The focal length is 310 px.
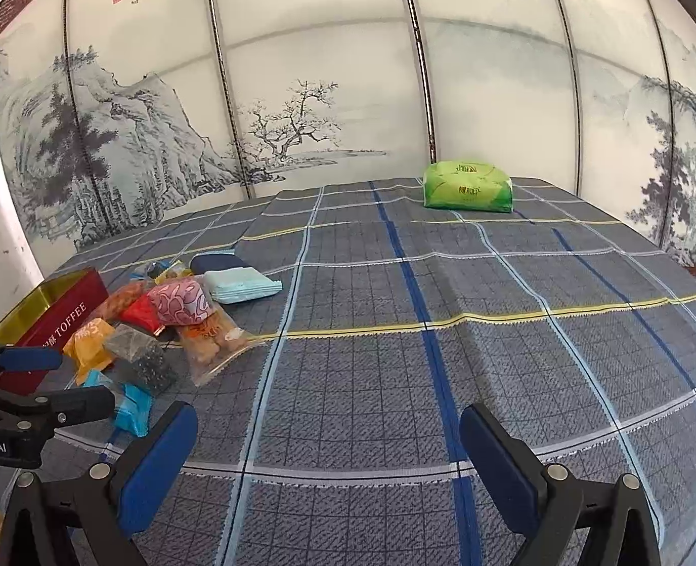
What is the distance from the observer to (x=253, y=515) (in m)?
0.111

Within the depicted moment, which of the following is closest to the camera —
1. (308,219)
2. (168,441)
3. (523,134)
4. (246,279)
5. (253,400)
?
(168,441)

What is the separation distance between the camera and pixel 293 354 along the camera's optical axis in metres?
0.207

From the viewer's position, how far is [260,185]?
792 mm

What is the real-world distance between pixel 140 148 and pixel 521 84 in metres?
1.065

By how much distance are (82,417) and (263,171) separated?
0.770 m

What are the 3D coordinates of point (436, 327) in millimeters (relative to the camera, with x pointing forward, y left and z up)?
(215, -63, -31)

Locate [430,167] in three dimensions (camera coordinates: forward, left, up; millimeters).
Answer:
(450, -128, 180)

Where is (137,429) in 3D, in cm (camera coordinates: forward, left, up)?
(14.7, 13.2, -8.9)

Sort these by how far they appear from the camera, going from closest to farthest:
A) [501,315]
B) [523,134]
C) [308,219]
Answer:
1. [501,315]
2. [308,219]
3. [523,134]

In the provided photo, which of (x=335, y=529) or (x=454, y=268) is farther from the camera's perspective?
(x=454, y=268)

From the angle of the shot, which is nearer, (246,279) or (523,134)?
(246,279)

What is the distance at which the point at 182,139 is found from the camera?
0.706 metres

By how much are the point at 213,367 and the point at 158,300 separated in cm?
7.7

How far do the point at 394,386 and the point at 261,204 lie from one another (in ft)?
1.770

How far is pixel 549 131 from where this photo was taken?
2.224 ft

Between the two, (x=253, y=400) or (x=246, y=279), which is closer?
(x=253, y=400)

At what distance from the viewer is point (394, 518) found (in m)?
0.106

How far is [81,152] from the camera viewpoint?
0.642m

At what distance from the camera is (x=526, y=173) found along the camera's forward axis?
742 mm

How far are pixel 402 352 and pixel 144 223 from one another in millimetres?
927

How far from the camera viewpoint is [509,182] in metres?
0.403

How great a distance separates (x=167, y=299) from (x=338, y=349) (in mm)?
136
